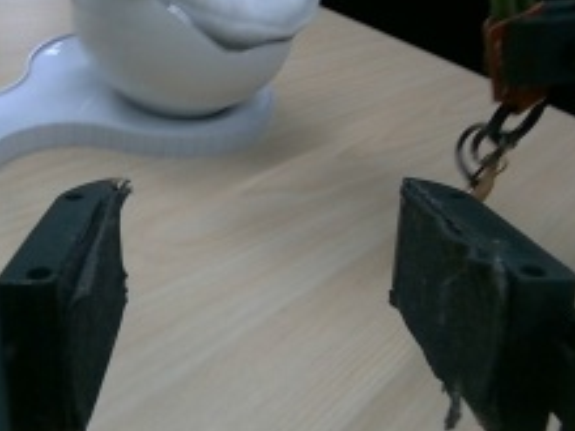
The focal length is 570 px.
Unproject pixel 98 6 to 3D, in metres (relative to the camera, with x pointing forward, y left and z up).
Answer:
(0.280, 0.099, 0.109)

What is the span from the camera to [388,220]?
32.8 cm

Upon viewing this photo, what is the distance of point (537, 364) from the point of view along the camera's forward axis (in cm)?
7.7

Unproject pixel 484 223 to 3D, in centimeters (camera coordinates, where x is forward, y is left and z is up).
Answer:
(8.8, -2.9, -0.1)

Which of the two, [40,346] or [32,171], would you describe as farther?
[32,171]

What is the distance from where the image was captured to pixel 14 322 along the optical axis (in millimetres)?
68

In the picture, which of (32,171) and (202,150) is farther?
(202,150)

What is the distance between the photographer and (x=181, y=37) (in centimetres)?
27.8

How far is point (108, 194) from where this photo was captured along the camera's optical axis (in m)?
0.093

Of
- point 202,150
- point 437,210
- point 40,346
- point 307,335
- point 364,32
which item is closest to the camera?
point 40,346

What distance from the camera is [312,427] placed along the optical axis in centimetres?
20.9

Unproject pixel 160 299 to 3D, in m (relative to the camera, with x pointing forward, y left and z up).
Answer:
(0.237, 0.054, -0.035)

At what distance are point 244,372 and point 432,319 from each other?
0.453ft

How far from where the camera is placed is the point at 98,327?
0.082 m

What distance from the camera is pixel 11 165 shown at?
0.280 metres

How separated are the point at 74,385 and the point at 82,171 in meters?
0.239

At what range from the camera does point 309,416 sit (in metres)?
0.212

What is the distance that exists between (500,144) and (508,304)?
0.175 meters

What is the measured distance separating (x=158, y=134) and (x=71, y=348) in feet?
0.836

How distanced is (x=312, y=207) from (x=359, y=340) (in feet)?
0.303

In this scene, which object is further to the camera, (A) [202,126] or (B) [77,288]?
(A) [202,126]

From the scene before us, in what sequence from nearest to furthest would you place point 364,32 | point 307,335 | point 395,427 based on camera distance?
point 395,427 < point 307,335 < point 364,32

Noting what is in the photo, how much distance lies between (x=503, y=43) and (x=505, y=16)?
0.061 ft
